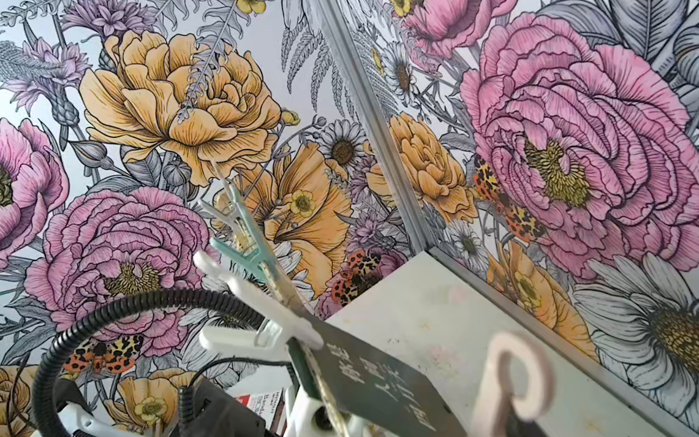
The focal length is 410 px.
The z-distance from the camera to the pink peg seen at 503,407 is 6.7 cm.
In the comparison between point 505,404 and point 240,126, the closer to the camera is point 505,404.
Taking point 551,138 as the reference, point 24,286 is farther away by 29.3 cm.
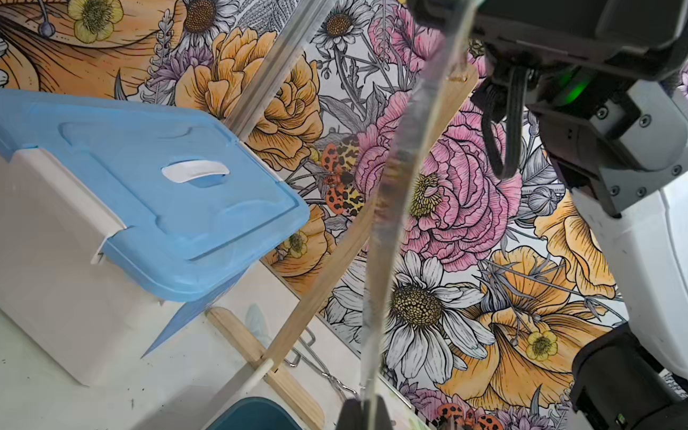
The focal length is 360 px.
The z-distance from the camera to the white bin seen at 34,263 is 33.9 cm.
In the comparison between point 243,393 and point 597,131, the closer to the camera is point 597,131.
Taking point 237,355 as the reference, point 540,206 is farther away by 13.2 cm.
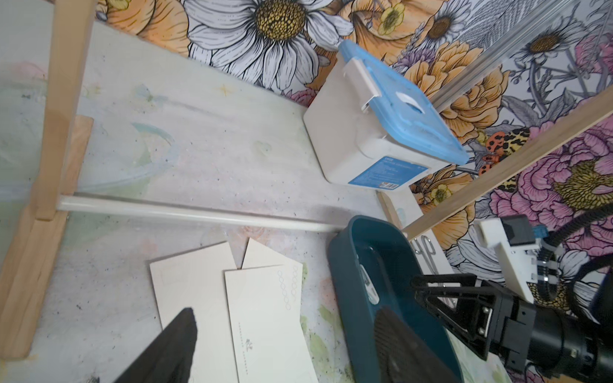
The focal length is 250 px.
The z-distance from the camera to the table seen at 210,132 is 39.6 cm.
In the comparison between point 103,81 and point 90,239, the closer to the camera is point 90,239.
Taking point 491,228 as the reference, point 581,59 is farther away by 29.6 cm.
